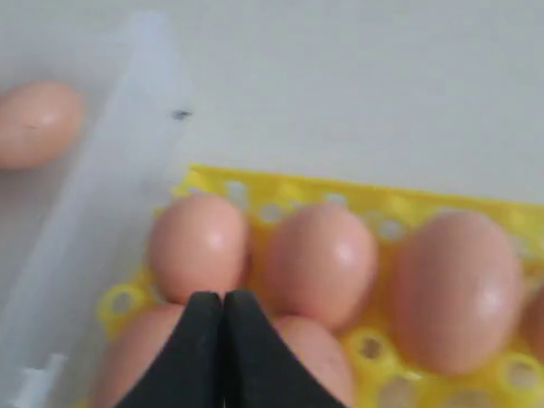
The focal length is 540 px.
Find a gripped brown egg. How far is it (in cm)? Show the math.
Location: (198, 243)
Endpoints: (147, 249), (247, 249)
Size in the image = 247 - 147 = 100 px
Physical size ~ 3.9 cm
Distance = focal length * physical size / size in the image = 540 * 3.9 / 100 = 21.1 cm
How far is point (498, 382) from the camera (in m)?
0.18
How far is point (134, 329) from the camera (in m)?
0.18
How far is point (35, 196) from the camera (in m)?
0.30
